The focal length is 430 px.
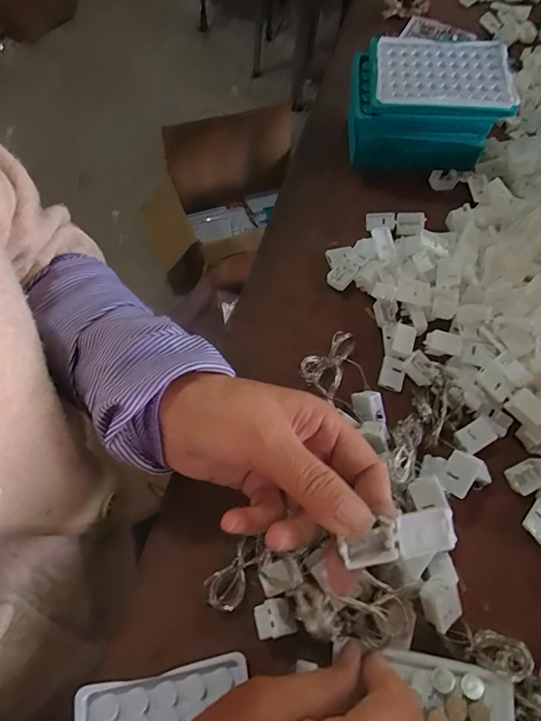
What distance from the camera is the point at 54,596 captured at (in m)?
0.288

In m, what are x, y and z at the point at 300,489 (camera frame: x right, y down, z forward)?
(0.014, 0.060, 0.202)

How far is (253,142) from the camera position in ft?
4.378

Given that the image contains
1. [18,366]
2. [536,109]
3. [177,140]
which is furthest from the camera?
[177,140]

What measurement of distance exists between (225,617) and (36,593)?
12.6 cm

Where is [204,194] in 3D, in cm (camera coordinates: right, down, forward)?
(-20.8, -52.8, 136.8)

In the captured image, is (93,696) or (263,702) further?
(93,696)

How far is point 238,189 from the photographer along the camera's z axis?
1.388 metres

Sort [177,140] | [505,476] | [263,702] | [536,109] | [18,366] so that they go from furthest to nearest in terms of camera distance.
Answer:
[177,140]
[536,109]
[505,476]
[18,366]
[263,702]

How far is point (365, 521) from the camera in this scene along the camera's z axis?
19.5cm

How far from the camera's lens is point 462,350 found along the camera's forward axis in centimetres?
35.2

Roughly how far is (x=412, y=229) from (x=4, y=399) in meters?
0.377

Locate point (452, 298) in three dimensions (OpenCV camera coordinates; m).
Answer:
(0.153, -0.053, 0.364)

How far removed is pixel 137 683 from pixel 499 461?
282 millimetres

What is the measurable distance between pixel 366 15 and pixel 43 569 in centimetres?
88.4

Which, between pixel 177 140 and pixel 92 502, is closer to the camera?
pixel 92 502

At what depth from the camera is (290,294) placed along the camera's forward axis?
39.4 cm

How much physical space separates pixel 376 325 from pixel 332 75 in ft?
1.353

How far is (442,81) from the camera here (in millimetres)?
403

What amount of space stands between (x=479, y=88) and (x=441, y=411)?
12.24 inches

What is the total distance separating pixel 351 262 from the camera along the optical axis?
1.290 feet

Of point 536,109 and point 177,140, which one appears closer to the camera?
point 536,109

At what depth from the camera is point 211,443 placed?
0.722 ft
